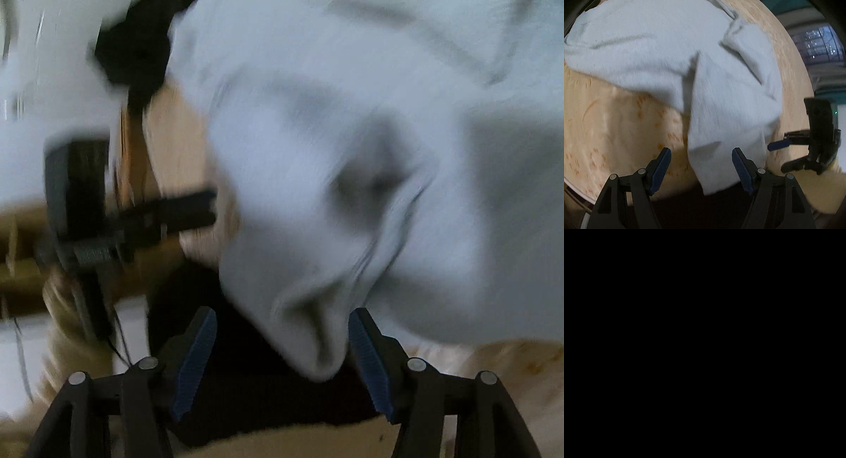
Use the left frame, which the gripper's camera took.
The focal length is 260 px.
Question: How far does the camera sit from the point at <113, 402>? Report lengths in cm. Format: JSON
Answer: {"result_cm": 5}

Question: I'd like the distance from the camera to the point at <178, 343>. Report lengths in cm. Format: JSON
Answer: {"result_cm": 7}

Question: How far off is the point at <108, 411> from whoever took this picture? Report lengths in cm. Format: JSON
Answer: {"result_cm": 5}

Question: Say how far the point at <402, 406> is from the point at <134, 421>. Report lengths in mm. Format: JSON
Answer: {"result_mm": 63}

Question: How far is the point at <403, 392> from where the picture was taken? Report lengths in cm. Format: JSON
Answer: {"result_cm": 6}

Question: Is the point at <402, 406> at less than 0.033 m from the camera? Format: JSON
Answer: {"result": false}

